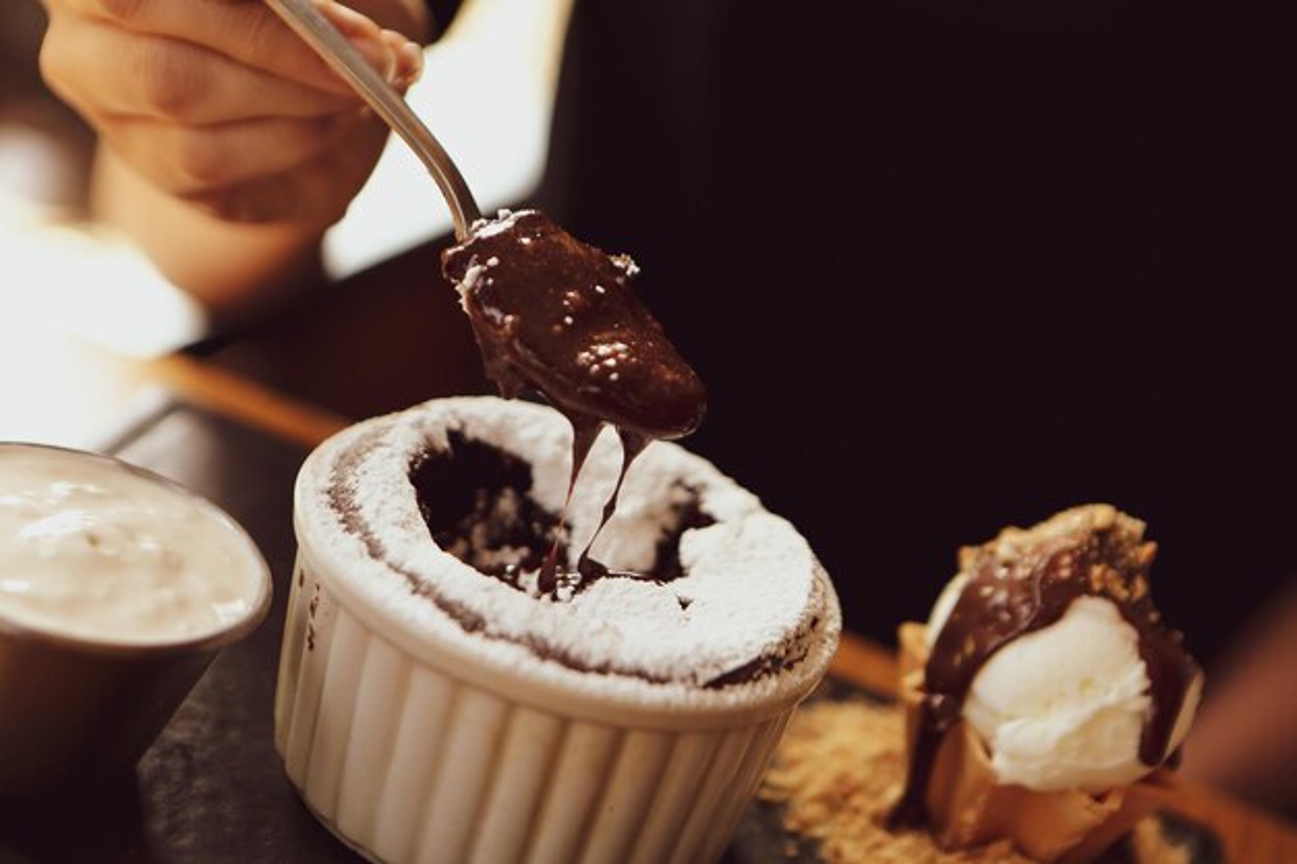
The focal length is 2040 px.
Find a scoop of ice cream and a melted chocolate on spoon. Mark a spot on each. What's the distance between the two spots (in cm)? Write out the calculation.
Scoop of ice cream: pixel (1068, 653), depth ≈ 35.2 cm
Melted chocolate on spoon: pixel (574, 344), depth ≈ 32.3 cm
Gap in the image plane ≈ 9.9 cm
Depth gap = 35.2 − 32.3 = 2.9 cm
Straight-line distance = √(gap in the image plane² + depth gap²) = √(9.9² + 2.9²) = 10.3 cm
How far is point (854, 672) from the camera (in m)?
0.439
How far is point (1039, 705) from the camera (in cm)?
35.3
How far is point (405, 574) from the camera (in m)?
0.313
